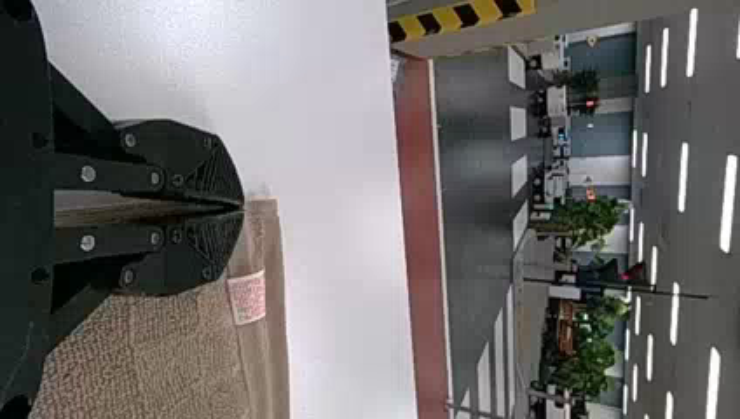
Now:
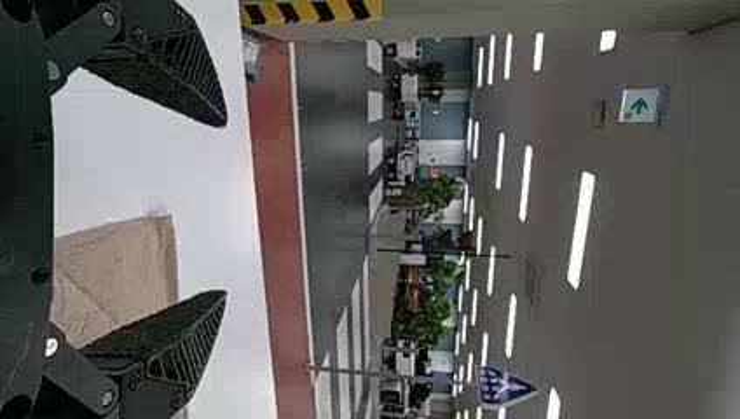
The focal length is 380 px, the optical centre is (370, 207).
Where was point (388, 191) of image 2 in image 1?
[534, 215]
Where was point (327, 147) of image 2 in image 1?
[467, 169]
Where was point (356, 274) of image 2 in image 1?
[499, 306]
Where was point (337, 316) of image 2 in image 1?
[479, 351]
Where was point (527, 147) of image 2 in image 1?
[730, 157]
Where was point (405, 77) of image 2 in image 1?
[552, 90]
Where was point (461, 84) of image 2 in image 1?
[622, 92]
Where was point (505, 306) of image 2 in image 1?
[701, 362]
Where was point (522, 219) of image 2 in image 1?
[724, 250]
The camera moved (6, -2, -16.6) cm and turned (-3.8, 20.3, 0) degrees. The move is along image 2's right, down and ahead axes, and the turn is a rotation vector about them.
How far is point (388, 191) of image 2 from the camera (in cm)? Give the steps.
Same point in image 1: (534, 215)
Lens distortion: small
With the camera's turn undone = (534, 215) rotated by (3.8, -20.3, 0) degrees = (390, 190)
Parallax in x = 390 - 388 = 2 px, too small to triangulate
Estimated depth ≈ 959.2 cm
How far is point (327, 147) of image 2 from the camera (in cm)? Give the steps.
Same point in image 1: (467, 169)
Lens distortion: small
With the camera's turn undone = (467, 169) rotated by (3.8, -20.3, 0) degrees = (330, 144)
Parallax in x = 330 - 327 = 3 px, too small to triangulate
Estimated depth ≈ 412.6 cm
